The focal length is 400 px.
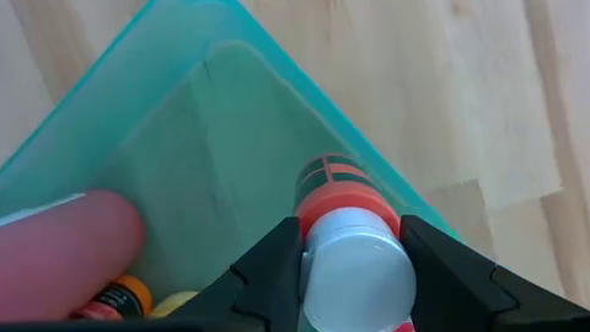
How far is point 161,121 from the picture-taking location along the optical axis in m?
0.218

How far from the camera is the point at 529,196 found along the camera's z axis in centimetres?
20.9

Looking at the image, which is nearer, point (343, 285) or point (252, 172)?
point (343, 285)

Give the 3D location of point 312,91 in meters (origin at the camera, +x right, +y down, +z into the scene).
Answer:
(0.010, -0.039, 0.210)

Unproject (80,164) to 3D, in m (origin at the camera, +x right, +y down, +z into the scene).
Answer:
(-0.113, -0.001, 0.217)

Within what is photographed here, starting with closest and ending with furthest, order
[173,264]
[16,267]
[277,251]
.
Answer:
[277,251] → [16,267] → [173,264]

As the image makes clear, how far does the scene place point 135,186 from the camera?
224mm

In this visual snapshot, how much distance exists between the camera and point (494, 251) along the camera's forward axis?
215 millimetres

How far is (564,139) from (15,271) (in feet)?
0.824

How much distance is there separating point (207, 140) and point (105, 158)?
2.23 inches

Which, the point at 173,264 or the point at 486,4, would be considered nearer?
the point at 486,4

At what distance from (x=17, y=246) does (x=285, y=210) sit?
11.8cm

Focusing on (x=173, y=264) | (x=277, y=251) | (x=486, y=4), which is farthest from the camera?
(x=173, y=264)

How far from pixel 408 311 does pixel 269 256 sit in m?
0.034

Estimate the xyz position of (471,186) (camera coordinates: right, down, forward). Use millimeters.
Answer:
(96, 11, 211)

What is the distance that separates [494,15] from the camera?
198 millimetres

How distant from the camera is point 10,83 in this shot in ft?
0.727

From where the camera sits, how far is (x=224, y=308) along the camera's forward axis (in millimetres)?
61

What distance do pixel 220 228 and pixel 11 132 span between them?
0.407 feet

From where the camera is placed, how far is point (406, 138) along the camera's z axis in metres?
0.210

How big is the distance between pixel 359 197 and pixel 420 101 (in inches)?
4.65

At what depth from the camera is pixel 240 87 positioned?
21.3 centimetres
